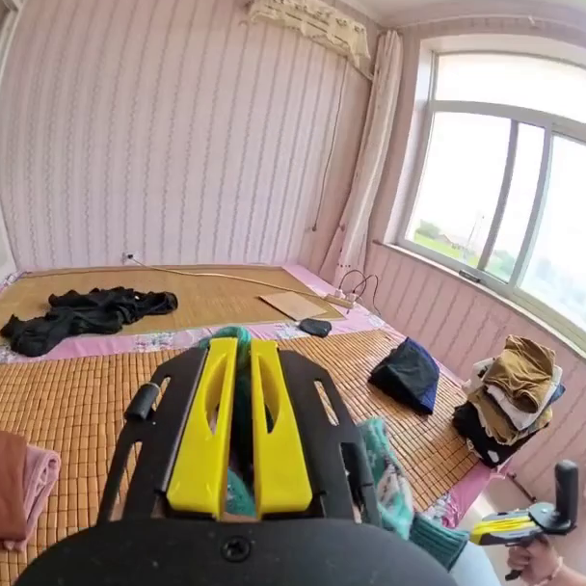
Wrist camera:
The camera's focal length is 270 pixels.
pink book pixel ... No pink book in this image.
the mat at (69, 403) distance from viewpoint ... 55cm.
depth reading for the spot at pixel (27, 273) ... 122cm.
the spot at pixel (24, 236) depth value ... 120cm.
